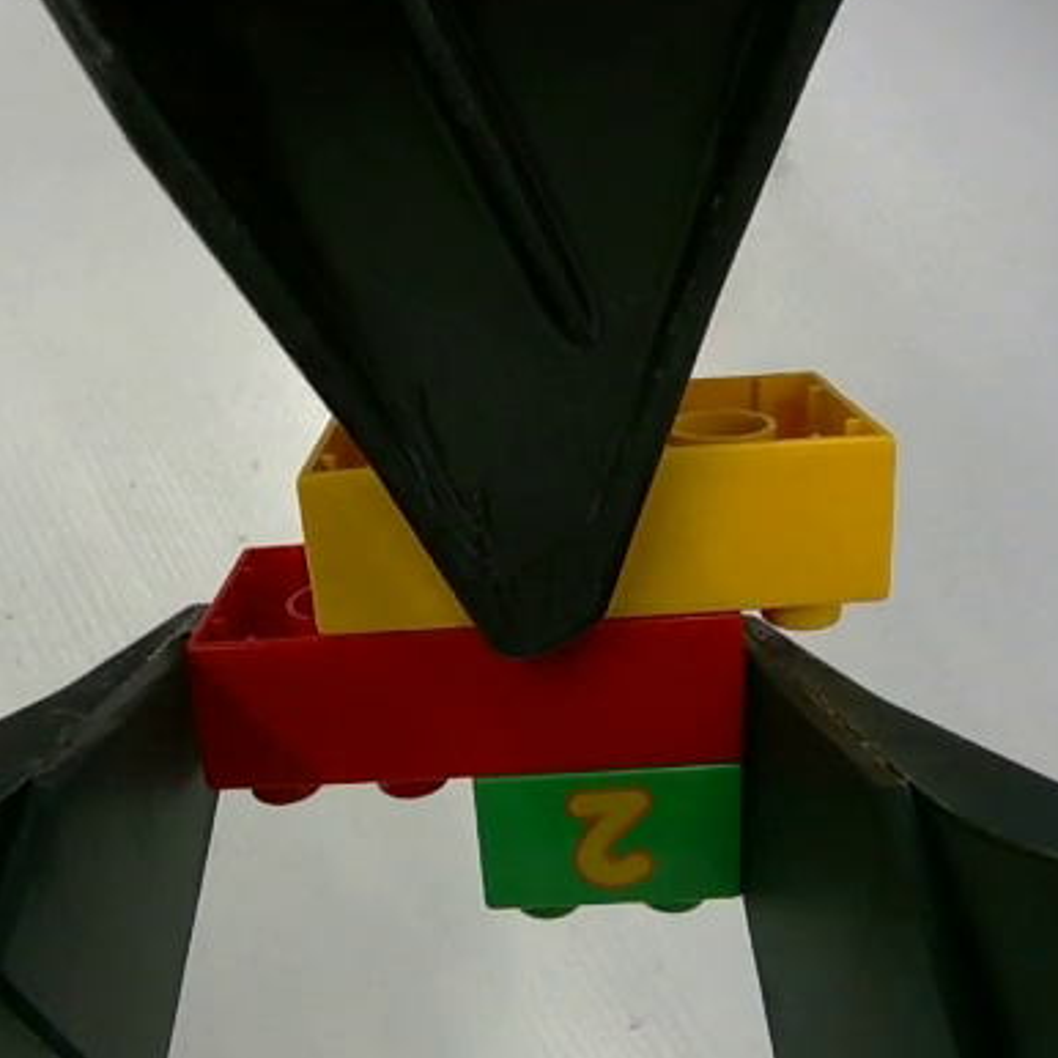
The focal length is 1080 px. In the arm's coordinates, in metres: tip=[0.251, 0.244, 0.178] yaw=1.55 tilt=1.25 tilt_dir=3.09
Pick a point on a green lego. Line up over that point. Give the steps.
Green lego: pixel (601, 837)
Spot straight below the gripper: (467, 634)
Error right in the picture ≈ 0.015 m
Error up in the picture ≈ -0.028 m
Picture right, in the arm's axes = (cos(yaw), sin(yaw)) = (cos(1.55), sin(1.55)) = (0.021, 1.000)
Picture up, in the arm's axes = (-sin(yaw), cos(yaw)) = (-1.000, 0.021)
Move = error right * picture right + error up * picture up = 0.015 * (0.021, 1.000) + (-0.028) * (-1.000, 0.021) = (0.028, 0.014) m
Goal = tip + move = (0.251, 0.244) + (0.028, 0.014) = (0.279, 0.258) m
Length of the move = sqrt(0.028^2 + 0.014^2) = 0.031 m
Already lined up (within 0.02 m)? 0.031 >= 0.02, so no
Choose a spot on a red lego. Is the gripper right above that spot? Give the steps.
Red lego: pixel (302, 708)
Spot straight below the gripper: (467, 634)
Error right in the picture ≈ -0.020 m
Error up in the picture ≈ -0.014 m
Picture right, in the arm's axes = (cos(yaw), sin(yaw)) = (cos(1.55), sin(1.55)) = (0.021, 1.000)
Picture up, in the arm's axes = (-sin(yaw), cos(yaw)) = (-1.000, 0.021)
Move = error right * picture right + error up * picture up = -0.020 * (0.021, 1.000) + (-0.014) * (-1.000, 0.021) = (0.014, -0.020) m
Goal = tip + move = (0.251, 0.244) + (0.014, -0.020) = (0.265, 0.224) m
Length of the move = sqrt(0.014^2 + (-0.020)^2) = 0.024 m
Lined up (within 0.02 m)? 0.024 >= 0.02, so no
